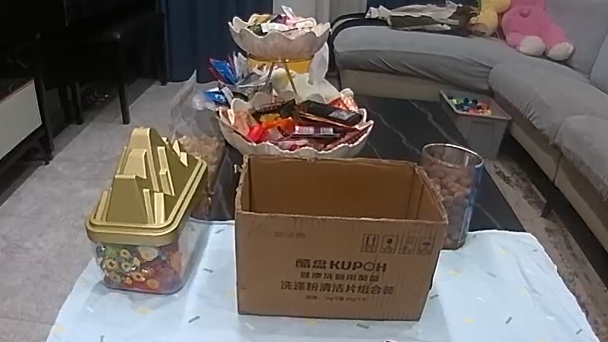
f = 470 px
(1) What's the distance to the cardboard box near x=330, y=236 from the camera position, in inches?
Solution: 19.4 in
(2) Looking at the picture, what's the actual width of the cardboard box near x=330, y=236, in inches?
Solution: 9.0 in
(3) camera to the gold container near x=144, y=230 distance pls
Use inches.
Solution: 21.9 in
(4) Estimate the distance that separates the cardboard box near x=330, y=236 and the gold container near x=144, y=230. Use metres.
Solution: 0.223 m
